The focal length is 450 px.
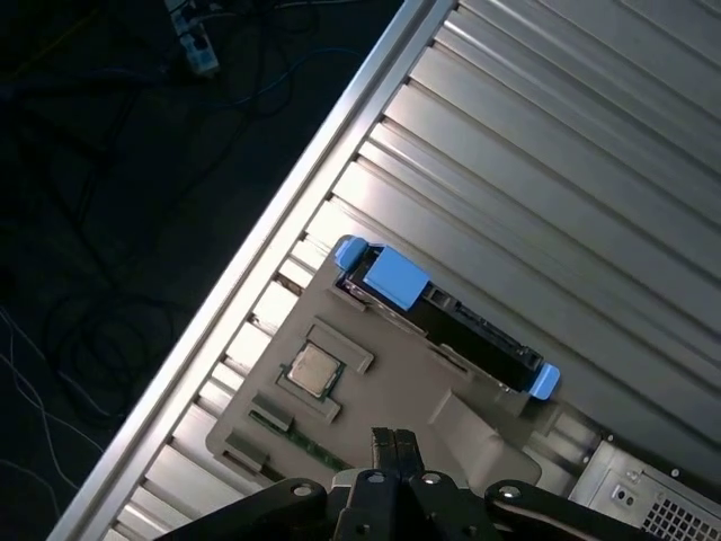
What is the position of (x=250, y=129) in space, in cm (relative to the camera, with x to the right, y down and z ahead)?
(-29.1, -39.1, 117.8)

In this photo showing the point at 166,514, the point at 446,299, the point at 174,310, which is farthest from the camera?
the point at 174,310

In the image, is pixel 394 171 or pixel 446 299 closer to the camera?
pixel 446 299

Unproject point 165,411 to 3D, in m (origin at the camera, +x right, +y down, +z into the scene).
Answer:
(-0.160, 0.111, 0.362)

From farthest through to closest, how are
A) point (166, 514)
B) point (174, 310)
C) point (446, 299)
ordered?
point (174, 310), point (166, 514), point (446, 299)

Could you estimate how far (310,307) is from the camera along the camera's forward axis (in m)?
0.360

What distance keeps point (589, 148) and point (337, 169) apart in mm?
216

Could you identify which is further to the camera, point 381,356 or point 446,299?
point 381,356

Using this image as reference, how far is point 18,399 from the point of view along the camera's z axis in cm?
117.0

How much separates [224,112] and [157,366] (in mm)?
696

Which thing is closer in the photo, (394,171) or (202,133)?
(394,171)

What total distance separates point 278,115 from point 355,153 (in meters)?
0.896

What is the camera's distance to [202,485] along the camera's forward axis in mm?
360

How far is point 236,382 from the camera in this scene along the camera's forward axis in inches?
14.31

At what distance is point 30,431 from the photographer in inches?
46.11

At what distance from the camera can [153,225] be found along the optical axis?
3.819 feet

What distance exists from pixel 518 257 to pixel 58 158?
1257 mm

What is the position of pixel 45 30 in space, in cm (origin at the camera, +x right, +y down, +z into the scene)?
(-83.4, -65.0, 116.8)

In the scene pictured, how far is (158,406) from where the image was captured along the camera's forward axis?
0.361m

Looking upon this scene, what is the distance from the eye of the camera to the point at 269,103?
3.878 feet

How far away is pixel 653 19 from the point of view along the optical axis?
0.382 meters

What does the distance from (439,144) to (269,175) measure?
870mm

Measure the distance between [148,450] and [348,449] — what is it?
0.537 ft
